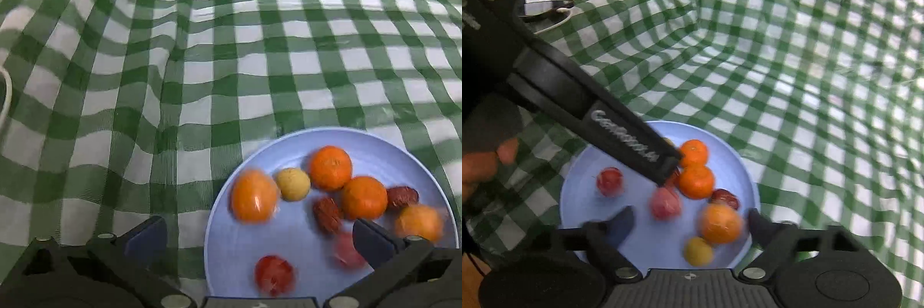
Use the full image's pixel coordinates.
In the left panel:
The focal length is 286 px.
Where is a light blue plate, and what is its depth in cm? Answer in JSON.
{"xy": [301, 239], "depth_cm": 21.4}
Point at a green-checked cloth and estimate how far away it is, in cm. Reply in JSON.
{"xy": [309, 47], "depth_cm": 32.1}
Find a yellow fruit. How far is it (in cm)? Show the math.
Position in the image: (292, 184)
Edge pixels: (287, 168), (300, 200)
Apparent size = sqrt((300 - 287)**2 + (200 - 168)**2) = 35 px
Physical size ~ 2.8 cm
Depth = focal length * physical size / apparent size = 286 * 2.8 / 35 = 22.9 cm
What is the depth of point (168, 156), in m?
0.25
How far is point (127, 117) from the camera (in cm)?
21.7
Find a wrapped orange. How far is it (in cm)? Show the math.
Position in the image: (254, 197)
Edge pixels: (254, 169), (254, 223)
Apparent size = 223 - 169 = 54 px
Physical size ~ 4.1 cm
Depth = focal length * physical size / apparent size = 286 * 4.1 / 54 = 21.7 cm
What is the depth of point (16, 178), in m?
0.14
